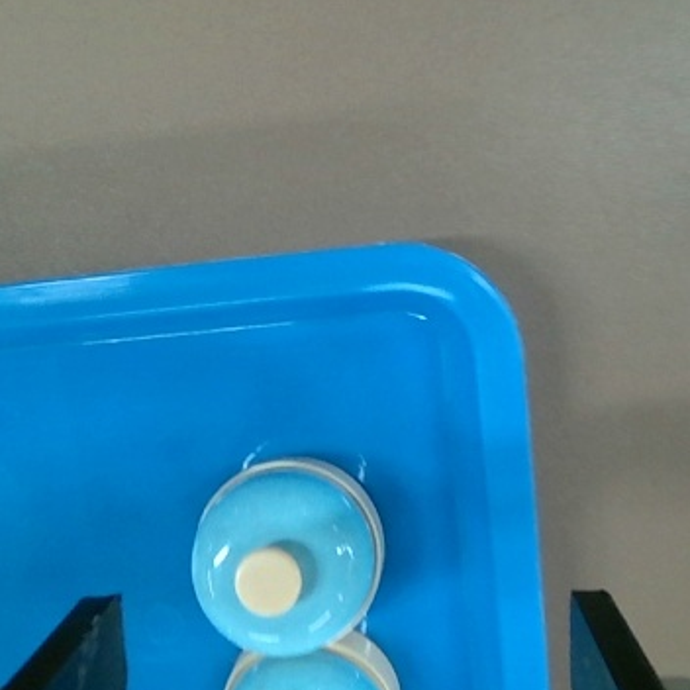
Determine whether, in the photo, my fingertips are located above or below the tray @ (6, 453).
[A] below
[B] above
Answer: A
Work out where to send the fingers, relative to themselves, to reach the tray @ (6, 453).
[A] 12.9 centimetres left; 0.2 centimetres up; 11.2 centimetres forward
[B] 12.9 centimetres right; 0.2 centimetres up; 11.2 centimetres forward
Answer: A
